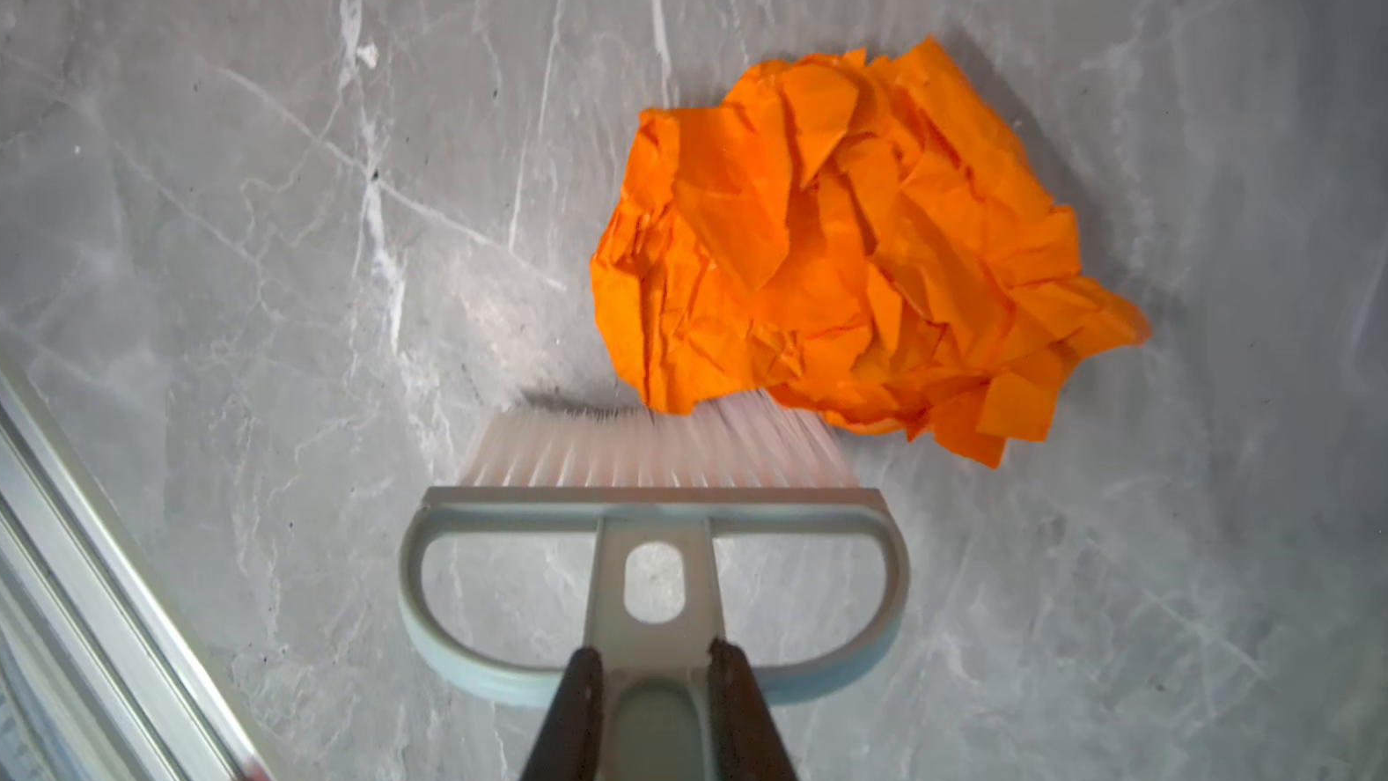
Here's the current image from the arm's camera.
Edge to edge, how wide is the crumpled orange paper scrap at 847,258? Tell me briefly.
Somewhere near 10.5cm.
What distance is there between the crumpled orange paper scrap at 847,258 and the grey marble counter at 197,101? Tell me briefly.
Around 21.5cm.
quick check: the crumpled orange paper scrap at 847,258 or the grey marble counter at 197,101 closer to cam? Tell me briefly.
It's the crumpled orange paper scrap.
